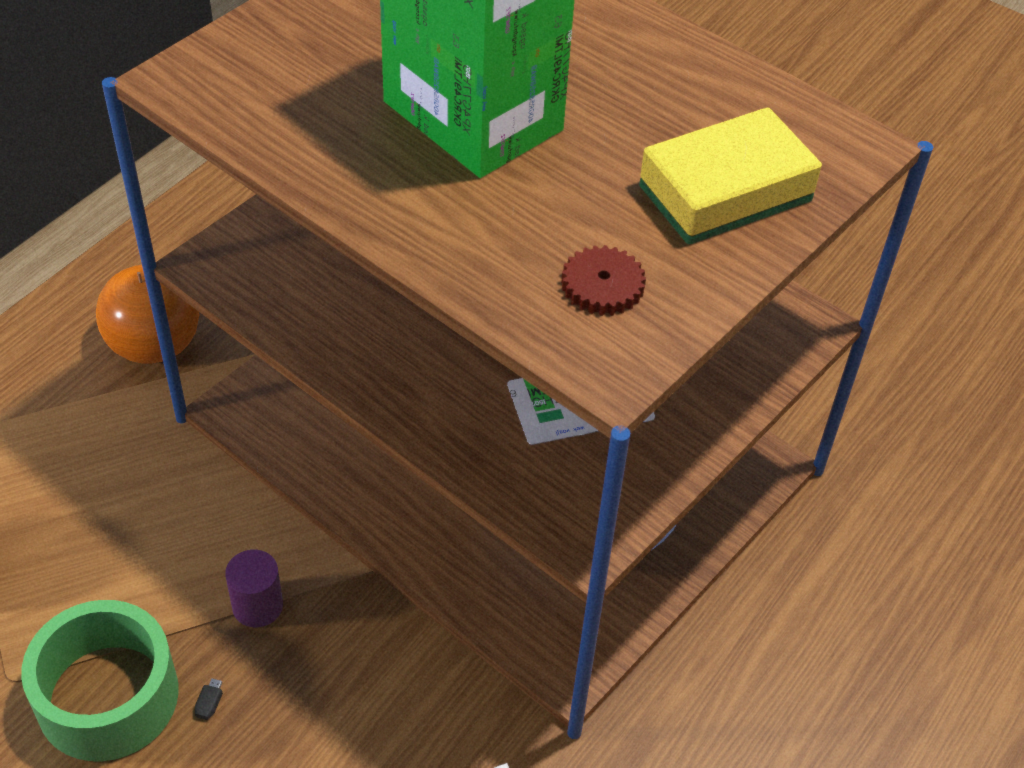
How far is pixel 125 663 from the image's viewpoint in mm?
1031

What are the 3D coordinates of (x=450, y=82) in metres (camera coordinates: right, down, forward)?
(-0.035, -0.170, 0.837)

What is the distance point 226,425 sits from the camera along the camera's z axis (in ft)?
3.78

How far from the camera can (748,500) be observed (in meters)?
1.12

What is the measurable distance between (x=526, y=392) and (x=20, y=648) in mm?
398

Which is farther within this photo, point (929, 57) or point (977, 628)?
point (929, 57)

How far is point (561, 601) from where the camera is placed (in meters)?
1.06

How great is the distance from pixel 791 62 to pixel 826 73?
3.6cm

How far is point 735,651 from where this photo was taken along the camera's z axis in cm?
105.5

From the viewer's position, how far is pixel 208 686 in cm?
101.3

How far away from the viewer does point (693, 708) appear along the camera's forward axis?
3.364ft

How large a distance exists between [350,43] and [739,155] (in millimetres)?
266

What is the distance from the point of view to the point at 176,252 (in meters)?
1.04

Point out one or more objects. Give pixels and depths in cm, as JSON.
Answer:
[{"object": "gear", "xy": [603, 280], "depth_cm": 80.7}, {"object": "plug", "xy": [208, 699], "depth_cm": 100.7}]

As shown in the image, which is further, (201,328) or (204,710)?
(201,328)

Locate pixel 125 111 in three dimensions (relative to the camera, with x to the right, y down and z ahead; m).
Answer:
(-0.638, -0.450, 2.454)

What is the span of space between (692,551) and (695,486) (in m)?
0.17

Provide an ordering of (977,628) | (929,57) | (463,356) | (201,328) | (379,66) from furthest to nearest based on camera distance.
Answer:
1. (929,57)
2. (201,328)
3. (977,628)
4. (463,356)
5. (379,66)
